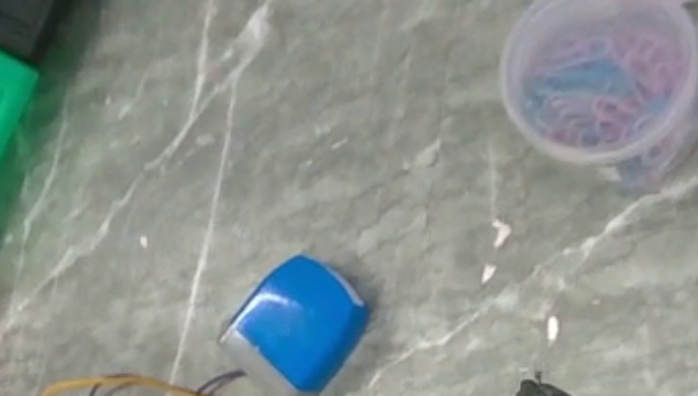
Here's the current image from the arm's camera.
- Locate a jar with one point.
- (x=601, y=78)
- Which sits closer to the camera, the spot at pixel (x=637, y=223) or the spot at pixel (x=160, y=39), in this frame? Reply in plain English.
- The nearer one is the spot at pixel (x=637, y=223).
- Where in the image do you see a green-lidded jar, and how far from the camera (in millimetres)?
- The camera can't see the green-lidded jar from here.
